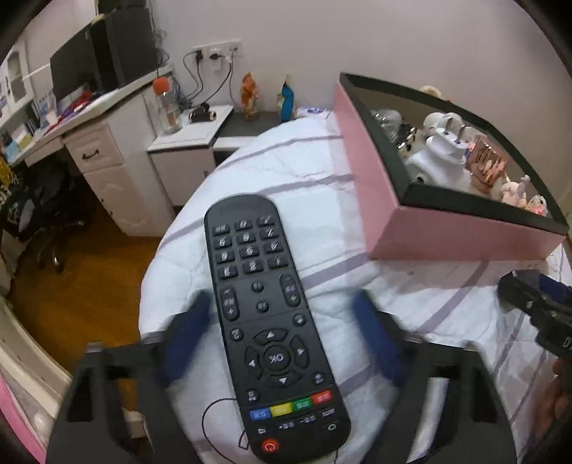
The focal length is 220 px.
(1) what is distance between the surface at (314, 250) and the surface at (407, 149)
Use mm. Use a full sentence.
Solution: Between the surface at (314, 250) and the surface at (407, 149), the distance is 156 mm.
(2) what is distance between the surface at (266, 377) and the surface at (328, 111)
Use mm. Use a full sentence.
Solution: Between the surface at (266, 377) and the surface at (328, 111), the distance is 1101 mm.
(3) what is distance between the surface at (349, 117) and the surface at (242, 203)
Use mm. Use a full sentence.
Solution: Between the surface at (349, 117) and the surface at (242, 203), the distance is 134 mm.
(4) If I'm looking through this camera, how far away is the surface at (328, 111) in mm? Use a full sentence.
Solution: The distance from the camera to the surface at (328, 111) is 929 mm.
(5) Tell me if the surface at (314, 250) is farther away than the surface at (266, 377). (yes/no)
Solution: yes
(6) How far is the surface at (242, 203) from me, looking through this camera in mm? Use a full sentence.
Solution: Measured from the camera, the surface at (242, 203) is 131 mm away.
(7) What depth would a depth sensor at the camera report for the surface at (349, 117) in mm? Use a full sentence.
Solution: From the viewpoint of this photo, the surface at (349, 117) is 178 mm away.
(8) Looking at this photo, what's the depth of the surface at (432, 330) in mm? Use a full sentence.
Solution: The distance from the camera to the surface at (432, 330) is 94 mm.
